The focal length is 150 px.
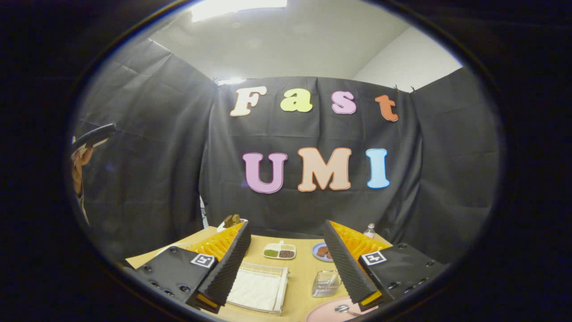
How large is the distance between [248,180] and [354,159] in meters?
0.71

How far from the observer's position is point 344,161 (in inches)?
34.95

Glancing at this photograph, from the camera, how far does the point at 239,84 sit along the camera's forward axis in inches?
41.16

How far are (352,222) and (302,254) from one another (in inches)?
17.02

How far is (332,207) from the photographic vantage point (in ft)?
2.84

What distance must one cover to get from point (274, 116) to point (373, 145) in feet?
2.38

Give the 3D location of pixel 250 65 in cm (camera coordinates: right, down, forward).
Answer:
(-55.8, -171.6, 159.5)

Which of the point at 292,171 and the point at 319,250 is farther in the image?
the point at 292,171

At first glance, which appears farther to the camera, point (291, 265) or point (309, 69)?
point (309, 69)

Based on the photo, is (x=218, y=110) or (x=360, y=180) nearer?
(x=360, y=180)

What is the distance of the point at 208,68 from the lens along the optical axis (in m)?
1.44

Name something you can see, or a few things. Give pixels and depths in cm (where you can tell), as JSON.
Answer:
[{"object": "small clear wire basket", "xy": [326, 283]}, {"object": "white divided tray", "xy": [279, 251], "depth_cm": 61.0}, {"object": "white dish rack", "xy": [258, 286]}, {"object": "blue dish", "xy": [315, 252], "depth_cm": 60.0}, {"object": "metal spoon", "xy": [342, 308]}, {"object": "wooden table", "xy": [300, 286]}]

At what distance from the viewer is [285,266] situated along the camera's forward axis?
0.50 m

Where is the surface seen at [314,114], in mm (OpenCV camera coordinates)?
(182, -411, 941)

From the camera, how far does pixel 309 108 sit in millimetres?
952

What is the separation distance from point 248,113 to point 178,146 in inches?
22.52

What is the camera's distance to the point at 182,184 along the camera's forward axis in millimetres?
790

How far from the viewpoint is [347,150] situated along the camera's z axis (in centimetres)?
89.3
